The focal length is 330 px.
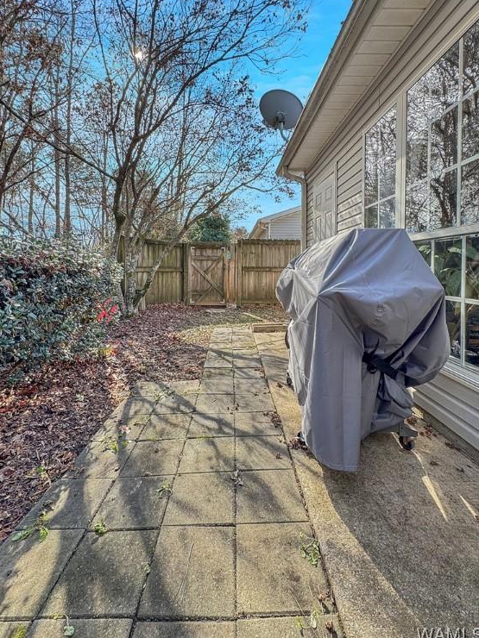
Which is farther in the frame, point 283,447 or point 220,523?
point 283,447

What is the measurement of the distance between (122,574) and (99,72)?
825 cm

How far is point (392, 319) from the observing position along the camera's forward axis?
167cm

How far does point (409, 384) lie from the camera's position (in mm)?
1994

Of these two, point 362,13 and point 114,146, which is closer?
point 362,13

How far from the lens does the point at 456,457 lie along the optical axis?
7.01ft

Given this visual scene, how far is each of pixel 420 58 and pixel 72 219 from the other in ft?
37.6

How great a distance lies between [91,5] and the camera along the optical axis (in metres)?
5.59

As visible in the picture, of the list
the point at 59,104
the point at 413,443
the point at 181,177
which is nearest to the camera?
the point at 413,443

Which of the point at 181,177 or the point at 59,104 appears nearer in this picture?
the point at 59,104

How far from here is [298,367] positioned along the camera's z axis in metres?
2.26

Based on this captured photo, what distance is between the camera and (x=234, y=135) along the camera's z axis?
28.2 feet

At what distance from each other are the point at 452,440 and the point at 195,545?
193 centimetres

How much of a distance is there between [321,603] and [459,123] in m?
2.94

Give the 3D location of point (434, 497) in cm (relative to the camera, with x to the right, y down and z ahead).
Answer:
(106, 97, 176)

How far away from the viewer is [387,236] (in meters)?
1.97

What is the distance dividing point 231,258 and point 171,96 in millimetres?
4515

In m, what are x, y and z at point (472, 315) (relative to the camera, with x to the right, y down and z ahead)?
(1.60, -0.02, 2.25)

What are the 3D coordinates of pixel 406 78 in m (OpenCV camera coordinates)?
(1.48, -2.13, 2.92)

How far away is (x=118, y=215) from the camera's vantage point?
23.7 feet

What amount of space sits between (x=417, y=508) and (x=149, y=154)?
8.74 meters

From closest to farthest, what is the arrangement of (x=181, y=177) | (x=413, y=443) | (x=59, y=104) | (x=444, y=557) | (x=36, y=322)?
(x=444, y=557), (x=413, y=443), (x=36, y=322), (x=59, y=104), (x=181, y=177)

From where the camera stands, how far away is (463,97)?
2.28 meters
